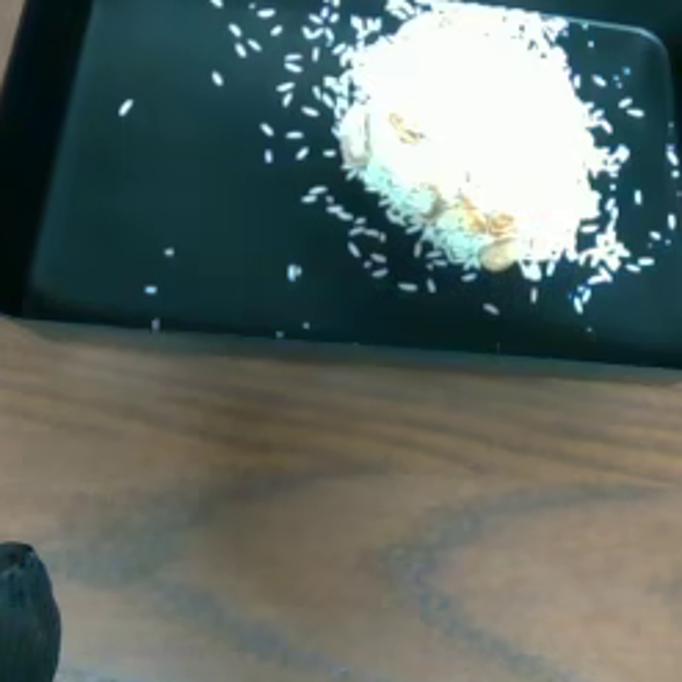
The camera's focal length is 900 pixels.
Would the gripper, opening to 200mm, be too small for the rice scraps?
No.

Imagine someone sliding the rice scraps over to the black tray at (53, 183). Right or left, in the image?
left

